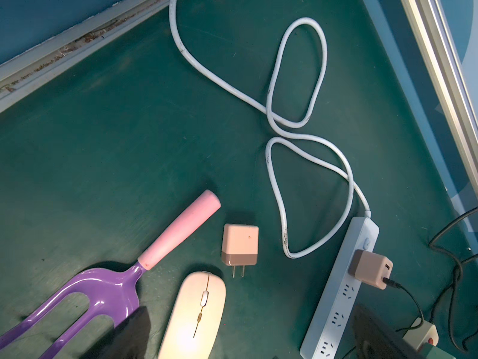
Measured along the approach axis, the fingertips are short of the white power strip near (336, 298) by 14 cm.
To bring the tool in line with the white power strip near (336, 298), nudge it right.
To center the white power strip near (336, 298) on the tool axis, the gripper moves 13 cm right and 17 cm down.
